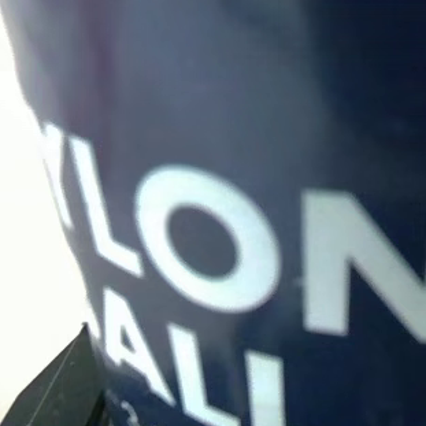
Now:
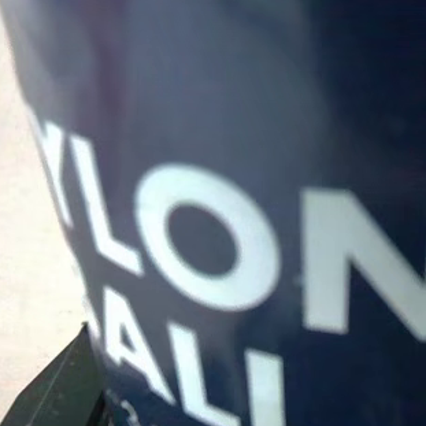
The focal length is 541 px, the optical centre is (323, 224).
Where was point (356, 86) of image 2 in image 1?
moved
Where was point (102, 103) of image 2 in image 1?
on the gripper
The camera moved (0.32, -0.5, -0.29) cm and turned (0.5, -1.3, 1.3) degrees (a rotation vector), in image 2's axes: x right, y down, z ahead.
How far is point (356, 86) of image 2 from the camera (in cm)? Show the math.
Match in image 1: it moved, so can't triangulate
Estimated depth: about 3.8 cm
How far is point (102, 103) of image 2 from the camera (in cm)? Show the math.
Match in image 1: it moves with the camera, so can't triangulate
Estimated depth: about 4.4 cm
